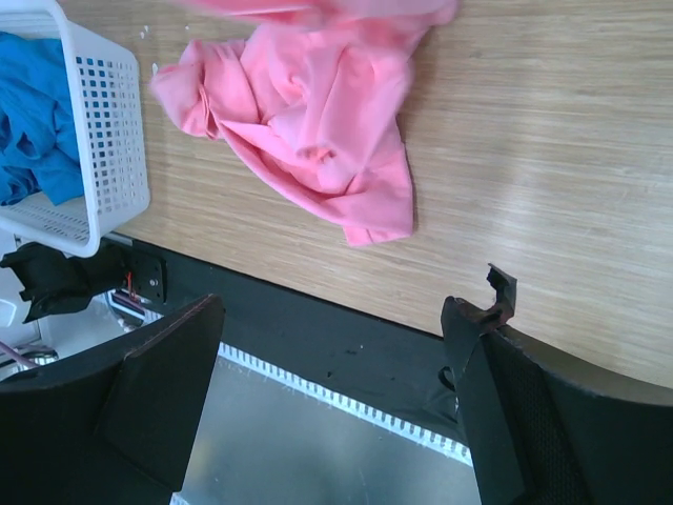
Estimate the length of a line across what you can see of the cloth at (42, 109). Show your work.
Physical size ≈ 18.8 cm
Endpoints: (42, 39), (42, 189)
Size in the image = 189 - 39 = 150 px
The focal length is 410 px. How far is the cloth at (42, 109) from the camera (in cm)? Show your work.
Depth = focal length × physical size / size in the image = 410 × 18.8 / 150 = 51.4 cm
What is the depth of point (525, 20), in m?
0.29
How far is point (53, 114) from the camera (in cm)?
50.1
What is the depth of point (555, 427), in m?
0.07
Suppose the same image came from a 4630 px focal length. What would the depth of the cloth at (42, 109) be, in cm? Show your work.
Depth = focal length × physical size / size in the image = 4630 × 18.8 / 150 = 580.3 cm
